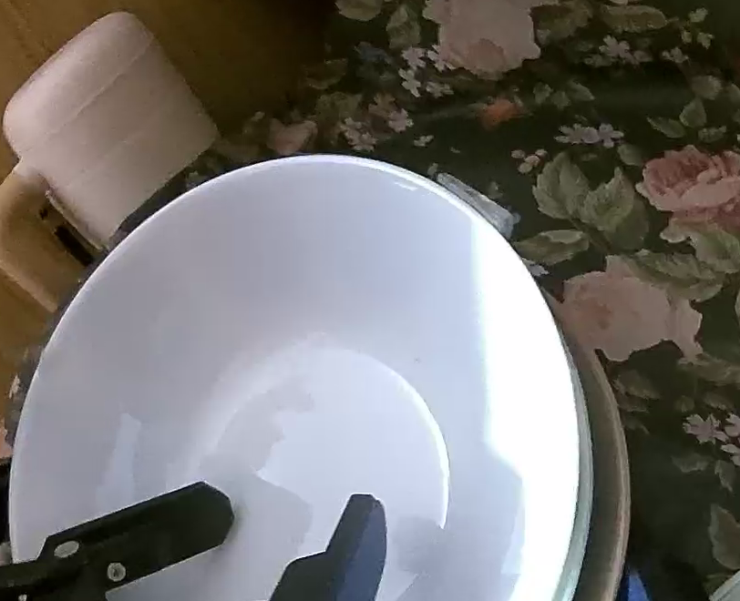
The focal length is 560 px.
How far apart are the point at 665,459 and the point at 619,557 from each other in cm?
6.3

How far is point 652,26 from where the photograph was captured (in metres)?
0.19

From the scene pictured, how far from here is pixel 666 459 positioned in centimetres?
13.3

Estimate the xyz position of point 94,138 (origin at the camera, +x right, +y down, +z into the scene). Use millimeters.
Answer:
(-118, -70, 211)

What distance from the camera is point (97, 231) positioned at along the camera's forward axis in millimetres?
246

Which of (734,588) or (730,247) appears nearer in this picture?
(734,588)

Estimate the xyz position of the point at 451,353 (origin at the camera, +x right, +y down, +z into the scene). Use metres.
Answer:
(0.019, 0.013, 0.132)

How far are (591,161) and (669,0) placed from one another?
78 mm

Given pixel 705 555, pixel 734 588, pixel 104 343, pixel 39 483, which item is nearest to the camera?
pixel 734 588

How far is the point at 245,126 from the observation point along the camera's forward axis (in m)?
0.27

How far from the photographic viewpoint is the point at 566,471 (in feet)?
0.27

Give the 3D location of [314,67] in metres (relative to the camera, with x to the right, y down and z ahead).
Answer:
(-0.035, -0.128, 0.291)

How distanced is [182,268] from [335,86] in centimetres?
18.2

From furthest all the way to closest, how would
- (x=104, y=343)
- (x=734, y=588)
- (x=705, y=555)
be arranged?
(x=104, y=343) → (x=705, y=555) → (x=734, y=588)

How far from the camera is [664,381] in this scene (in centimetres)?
15.1

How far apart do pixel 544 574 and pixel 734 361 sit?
11.2 centimetres

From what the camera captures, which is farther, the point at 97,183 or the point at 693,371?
the point at 97,183

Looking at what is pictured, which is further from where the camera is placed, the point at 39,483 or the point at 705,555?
the point at 39,483

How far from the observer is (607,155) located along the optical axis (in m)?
0.22

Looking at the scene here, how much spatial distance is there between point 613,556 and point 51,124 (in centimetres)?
24.5

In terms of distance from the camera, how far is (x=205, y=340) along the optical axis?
0.541 feet

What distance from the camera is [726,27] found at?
170 mm

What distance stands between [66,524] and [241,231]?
0.315 feet
